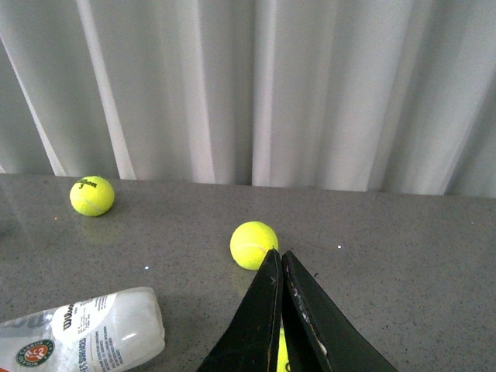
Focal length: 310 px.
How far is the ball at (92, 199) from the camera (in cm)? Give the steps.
True span ≈ 6.7 cm
Opposite edges: (92, 176), (92, 215)
Span in the image = 215 − 176 = 39 px
Distance from the camera = focal length × true span / span in the image = 310 × 6.7 / 39 = 53.3 cm
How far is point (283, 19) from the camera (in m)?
0.452
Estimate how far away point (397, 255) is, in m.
0.468
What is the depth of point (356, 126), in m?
0.546
